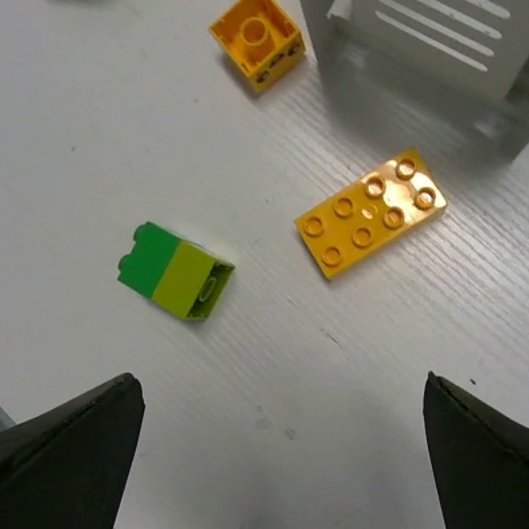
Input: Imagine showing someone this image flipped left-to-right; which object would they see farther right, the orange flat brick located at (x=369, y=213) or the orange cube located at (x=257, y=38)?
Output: The orange cube.
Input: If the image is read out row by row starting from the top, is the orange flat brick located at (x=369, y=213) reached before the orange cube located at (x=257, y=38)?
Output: No.
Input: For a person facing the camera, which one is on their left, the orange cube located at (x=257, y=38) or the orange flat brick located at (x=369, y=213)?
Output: The orange flat brick.
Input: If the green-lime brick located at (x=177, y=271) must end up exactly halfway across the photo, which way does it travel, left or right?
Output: Right.
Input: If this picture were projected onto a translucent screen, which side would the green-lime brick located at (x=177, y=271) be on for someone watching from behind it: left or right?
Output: Right.
